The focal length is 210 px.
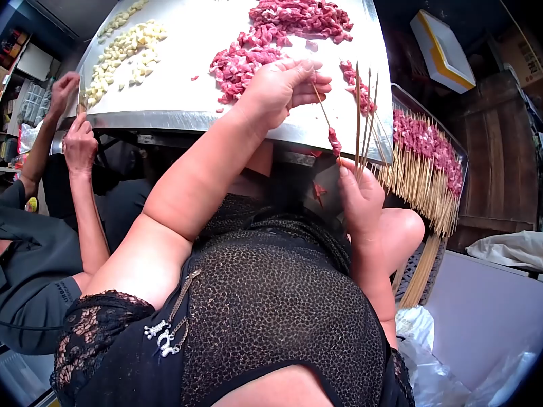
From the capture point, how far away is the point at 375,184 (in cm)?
28.2

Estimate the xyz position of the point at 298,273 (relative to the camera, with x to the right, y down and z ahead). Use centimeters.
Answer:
(3.3, 8.5, 24.2)

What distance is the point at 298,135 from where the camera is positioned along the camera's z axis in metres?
0.335

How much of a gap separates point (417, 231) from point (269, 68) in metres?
0.445

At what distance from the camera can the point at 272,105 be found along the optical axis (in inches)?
8.93

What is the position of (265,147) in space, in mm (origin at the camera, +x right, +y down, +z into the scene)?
(-12, -113, 411)

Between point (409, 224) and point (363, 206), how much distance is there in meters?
0.217

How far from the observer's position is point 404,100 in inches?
24.12

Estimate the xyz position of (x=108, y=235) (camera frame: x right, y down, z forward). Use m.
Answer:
(-0.347, 0.073, 0.344)

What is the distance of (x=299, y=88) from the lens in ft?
0.866

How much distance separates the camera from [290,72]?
0.230 m

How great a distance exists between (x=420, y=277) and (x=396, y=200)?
1.241ft

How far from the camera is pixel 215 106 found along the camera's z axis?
0.332 meters

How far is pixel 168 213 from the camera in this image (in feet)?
0.794

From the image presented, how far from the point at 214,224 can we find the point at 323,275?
9.22 inches

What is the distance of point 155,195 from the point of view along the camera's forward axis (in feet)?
0.814

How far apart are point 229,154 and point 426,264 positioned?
814 millimetres
